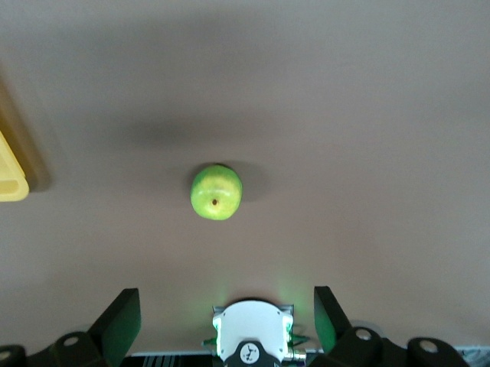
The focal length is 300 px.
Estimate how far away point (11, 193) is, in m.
0.47
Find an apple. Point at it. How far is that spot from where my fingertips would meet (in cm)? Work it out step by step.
Where the fingertips would meet: pixel (227, 292), depth ~ 16.4 cm
Apple: pixel (217, 185), depth ~ 42.2 cm
Ahead = object depth - fingertip depth = 42.2 - 16.4 = 25.8 cm
Right of the fingertips ~ -3.1 cm
Down from the fingertips ~ -5.9 cm
Straight-line distance = sqrt(ahead**2 + right**2 + down**2) = sqrt(25.8**2 + (-3.1)**2 + (-5.9)**2) = 26.6 cm
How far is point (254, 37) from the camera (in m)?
0.37
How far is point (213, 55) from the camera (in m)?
0.38
